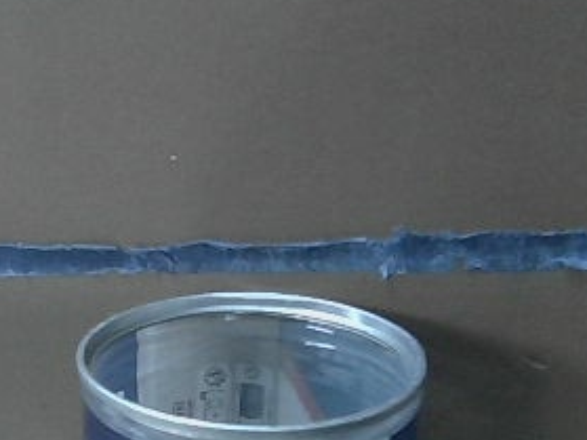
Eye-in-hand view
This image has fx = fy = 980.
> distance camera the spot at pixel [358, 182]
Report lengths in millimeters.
The range from the camera to the spot at pixel [358, 182] is 240 mm.
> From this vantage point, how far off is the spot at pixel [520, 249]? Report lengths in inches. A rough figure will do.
The range from the camera to the spot at pixel [520, 249] is 9 in.
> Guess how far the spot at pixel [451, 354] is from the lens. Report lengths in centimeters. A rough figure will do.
The distance from the camera to the spot at pixel [451, 354] is 25 cm.
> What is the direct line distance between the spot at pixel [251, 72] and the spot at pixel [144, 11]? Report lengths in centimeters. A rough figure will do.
distance from the spot at pixel [251, 72] to the spot at pixel [144, 11] is roughly 3 cm
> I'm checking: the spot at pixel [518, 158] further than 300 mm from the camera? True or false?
False
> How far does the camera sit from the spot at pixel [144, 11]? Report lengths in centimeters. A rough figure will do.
Measured from the camera, the spot at pixel [144, 11] is 24 cm away.
